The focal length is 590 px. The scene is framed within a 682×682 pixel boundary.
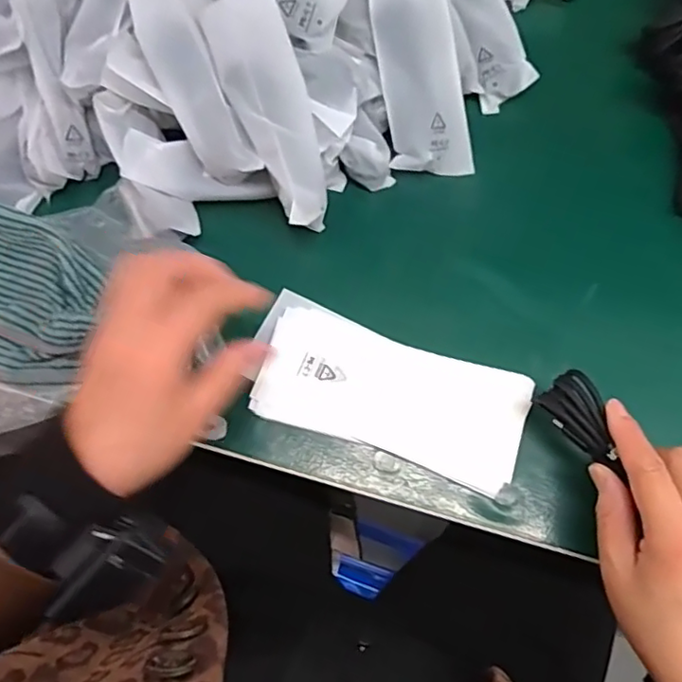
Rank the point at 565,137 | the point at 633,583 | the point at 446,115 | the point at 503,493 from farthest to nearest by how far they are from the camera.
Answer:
the point at 565,137 > the point at 446,115 > the point at 503,493 > the point at 633,583

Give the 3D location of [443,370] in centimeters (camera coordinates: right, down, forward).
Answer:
(7.1, 2.1, 40.6)

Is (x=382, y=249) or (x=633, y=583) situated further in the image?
(x=382, y=249)

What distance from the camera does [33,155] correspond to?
1.392 ft

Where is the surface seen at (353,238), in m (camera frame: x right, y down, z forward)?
(0.010, -0.079, 0.465)

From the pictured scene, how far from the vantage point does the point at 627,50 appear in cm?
47.3

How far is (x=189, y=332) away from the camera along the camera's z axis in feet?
1.00

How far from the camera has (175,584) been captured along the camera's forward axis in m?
0.36

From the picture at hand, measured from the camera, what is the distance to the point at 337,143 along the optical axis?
0.43 meters

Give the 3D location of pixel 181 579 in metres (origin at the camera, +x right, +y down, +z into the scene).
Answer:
(-0.098, 0.148, 0.361)

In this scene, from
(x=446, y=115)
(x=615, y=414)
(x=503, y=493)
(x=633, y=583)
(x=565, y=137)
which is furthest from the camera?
(x=565, y=137)

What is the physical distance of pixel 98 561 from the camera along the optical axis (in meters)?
0.31

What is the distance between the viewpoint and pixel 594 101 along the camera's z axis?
0.48m

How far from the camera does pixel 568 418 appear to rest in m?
0.35

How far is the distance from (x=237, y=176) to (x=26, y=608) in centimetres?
29.6

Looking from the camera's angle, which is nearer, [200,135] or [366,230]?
[200,135]

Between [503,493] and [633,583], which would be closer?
[633,583]

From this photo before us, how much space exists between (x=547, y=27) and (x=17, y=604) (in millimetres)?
543

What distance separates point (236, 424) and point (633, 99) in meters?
0.39

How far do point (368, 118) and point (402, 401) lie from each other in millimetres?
208

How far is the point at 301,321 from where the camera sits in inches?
16.20

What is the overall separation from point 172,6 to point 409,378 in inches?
11.45

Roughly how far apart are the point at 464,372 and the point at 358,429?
0.08m
